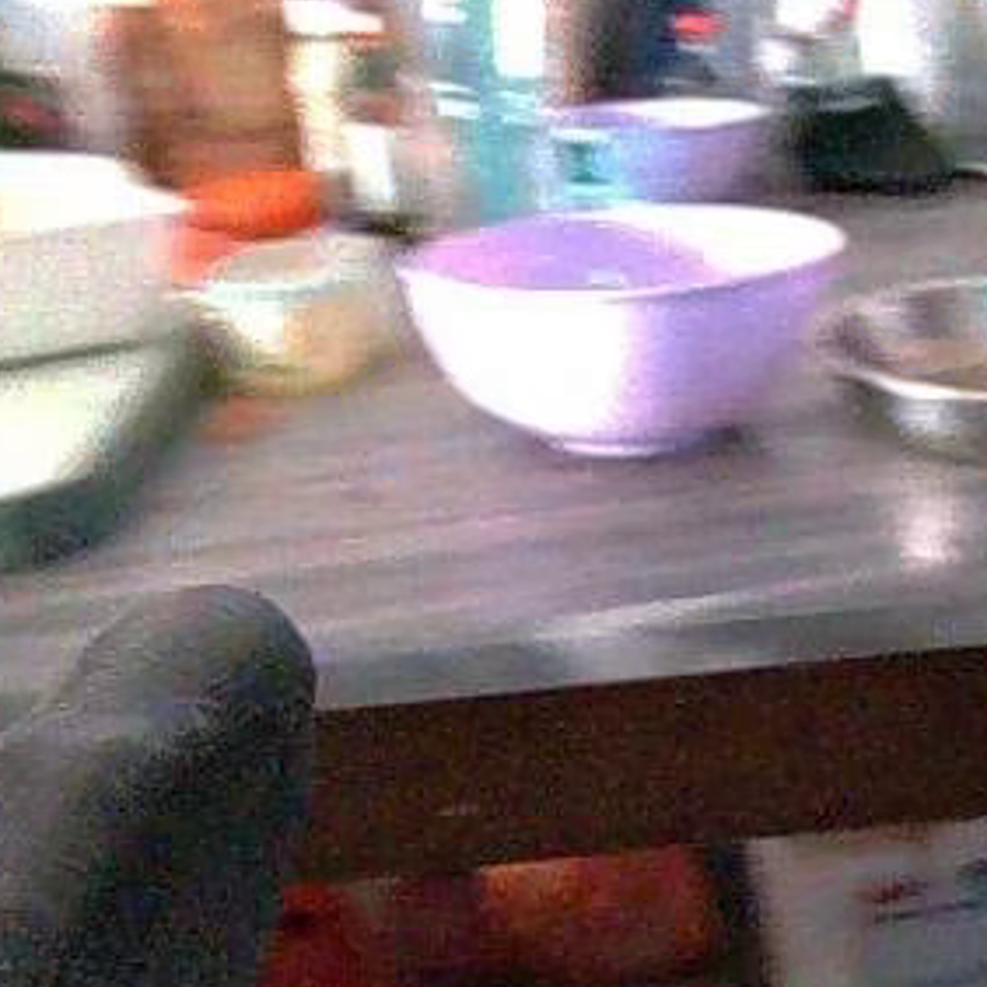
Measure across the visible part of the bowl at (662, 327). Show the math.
Real size ~ 11.9 cm
Endpoints: (430, 352), (813, 311)
Size in the image = sqrt((813 - 430)**2 + (352 - 311)**2) = 385 px
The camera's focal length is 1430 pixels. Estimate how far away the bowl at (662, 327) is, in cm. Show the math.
Depth = focal length * real size / size in the image = 1430 * 11.9 / 385 = 44.2 cm
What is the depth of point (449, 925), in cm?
98.0
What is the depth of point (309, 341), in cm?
52.7
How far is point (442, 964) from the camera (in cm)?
98.9
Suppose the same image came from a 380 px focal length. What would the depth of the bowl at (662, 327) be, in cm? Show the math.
Depth = focal length * real size / size in the image = 380 * 11.9 / 385 = 11.7 cm
